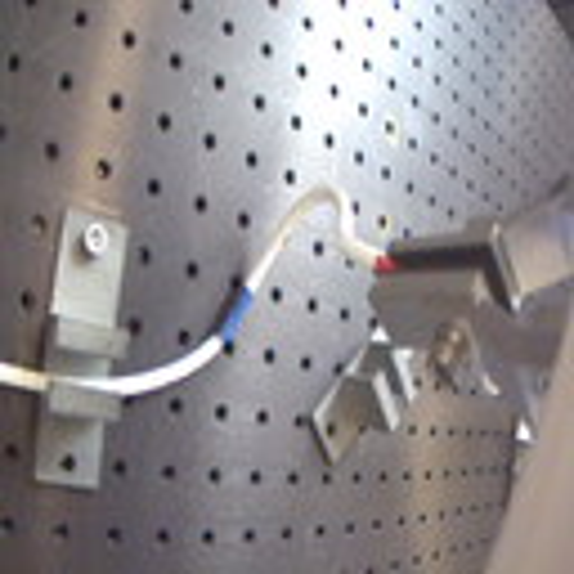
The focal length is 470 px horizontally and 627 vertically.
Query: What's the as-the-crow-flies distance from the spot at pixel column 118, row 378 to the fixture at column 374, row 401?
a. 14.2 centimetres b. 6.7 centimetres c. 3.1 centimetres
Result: a
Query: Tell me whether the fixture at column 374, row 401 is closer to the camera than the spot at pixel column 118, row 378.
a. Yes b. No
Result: b
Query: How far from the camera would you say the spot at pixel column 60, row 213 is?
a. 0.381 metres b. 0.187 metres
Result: b
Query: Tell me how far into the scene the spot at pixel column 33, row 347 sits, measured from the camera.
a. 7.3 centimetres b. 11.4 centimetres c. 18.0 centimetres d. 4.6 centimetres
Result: c
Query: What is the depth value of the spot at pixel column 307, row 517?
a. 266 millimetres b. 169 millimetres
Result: a
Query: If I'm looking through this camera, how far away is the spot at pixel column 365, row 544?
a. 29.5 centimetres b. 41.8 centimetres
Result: a
